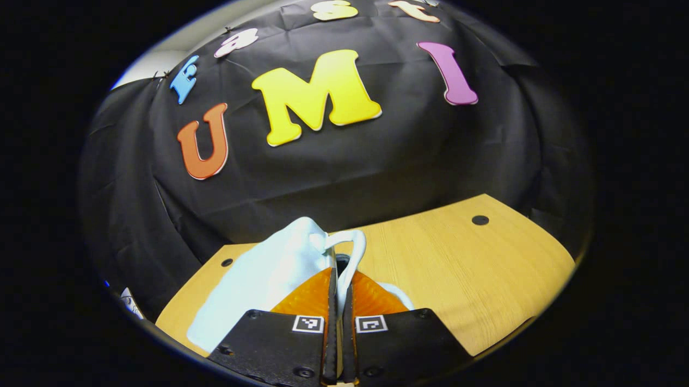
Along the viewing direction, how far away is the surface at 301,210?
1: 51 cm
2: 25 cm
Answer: 1
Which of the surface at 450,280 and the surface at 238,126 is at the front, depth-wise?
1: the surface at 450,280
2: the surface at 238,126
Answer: 1
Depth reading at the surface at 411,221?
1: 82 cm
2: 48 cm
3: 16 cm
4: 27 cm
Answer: 2
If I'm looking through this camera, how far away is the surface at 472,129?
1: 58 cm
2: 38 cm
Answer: 2
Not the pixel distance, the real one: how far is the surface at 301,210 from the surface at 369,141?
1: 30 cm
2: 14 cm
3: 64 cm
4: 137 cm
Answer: 1
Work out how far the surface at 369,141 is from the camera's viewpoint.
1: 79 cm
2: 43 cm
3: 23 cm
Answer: 2
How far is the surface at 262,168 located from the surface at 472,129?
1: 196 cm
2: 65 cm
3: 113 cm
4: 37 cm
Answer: 2
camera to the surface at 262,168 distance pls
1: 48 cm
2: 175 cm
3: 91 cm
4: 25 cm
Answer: 1
